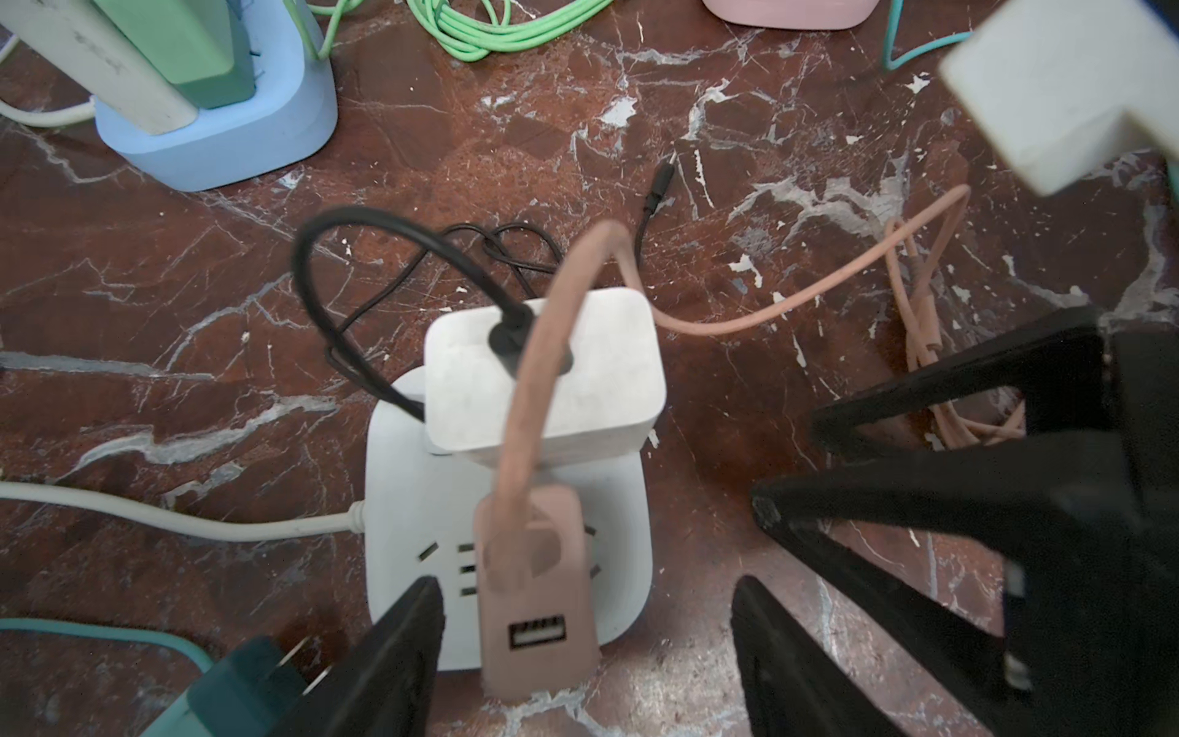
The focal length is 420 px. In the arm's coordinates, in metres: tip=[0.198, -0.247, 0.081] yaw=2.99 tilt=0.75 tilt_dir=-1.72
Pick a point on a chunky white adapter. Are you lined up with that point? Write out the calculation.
Chunky white adapter: pixel (611, 392)
Spot straight below the gripper: (583, 606)
Error right in the picture ≈ 0.007 m
Error up in the picture ≈ 0.042 m
Picture right, in the arm's axes = (cos(yaw), sin(yaw)) = (cos(2.99), sin(2.99)) = (-0.989, 0.151)
Picture up, in the arm's axes = (-sin(yaw), cos(yaw)) = (-0.151, -0.989)
Move = error right × picture right + error up × picture up = 0.007 × (-0.989, 0.151) + 0.042 × (-0.151, -0.989) = (-0.013, -0.040) m
Goal = tip + move = (0.198, -0.247) + (-0.013, -0.040) = (0.185, -0.287) m
Distance to move = √((-0.013)² + (-0.040)²) = 0.042 m
Lined up (within 0.02 m)? 0.042 ≥ 0.02, so no
